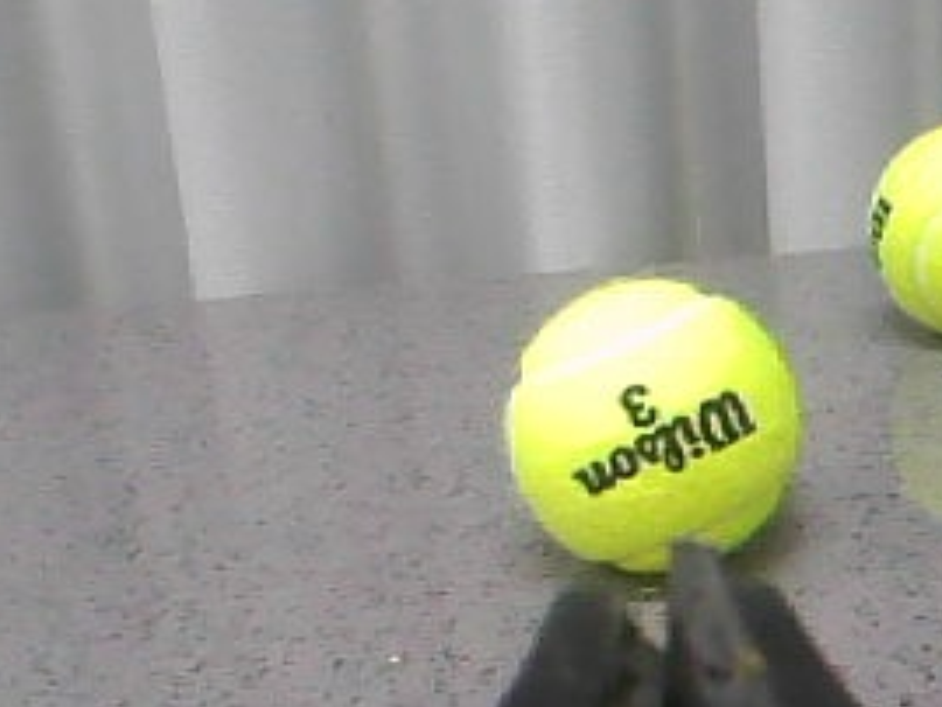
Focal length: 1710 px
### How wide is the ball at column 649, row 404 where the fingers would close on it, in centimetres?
6.6

